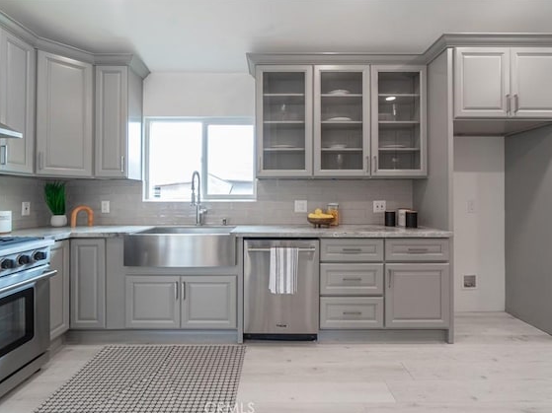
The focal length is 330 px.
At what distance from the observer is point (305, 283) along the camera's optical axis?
2.59m

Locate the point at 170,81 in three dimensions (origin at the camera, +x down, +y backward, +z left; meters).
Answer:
(-1.28, -3.39, 1.07)

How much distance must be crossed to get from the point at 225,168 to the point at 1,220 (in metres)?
1.84

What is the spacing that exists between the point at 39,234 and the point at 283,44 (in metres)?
2.47

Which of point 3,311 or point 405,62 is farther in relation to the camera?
point 405,62

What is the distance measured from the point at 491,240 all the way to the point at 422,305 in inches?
52.7

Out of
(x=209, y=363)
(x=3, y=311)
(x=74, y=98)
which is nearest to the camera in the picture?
(x=3, y=311)

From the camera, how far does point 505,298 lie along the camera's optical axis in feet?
10.7

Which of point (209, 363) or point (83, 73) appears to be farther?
point (83, 73)

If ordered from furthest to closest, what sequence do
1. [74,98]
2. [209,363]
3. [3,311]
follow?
[74,98], [209,363], [3,311]

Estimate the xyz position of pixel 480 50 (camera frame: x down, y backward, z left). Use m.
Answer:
(-1.23, -2.51, -1.61)

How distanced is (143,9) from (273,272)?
7.06ft

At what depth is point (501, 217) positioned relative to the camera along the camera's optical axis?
3252mm

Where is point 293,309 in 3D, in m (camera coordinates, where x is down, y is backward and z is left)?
(0.82, -2.59, -0.14)

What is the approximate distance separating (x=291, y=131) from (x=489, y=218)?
2.21 meters

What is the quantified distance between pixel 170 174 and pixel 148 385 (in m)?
2.04

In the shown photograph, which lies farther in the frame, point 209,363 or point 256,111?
point 256,111

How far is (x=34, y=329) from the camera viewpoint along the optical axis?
7.03 feet

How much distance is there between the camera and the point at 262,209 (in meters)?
3.34

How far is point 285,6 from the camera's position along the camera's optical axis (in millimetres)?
2314

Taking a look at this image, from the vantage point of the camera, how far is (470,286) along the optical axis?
328 cm

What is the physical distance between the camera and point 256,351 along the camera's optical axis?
250 cm

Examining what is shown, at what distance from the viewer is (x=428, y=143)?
114 inches
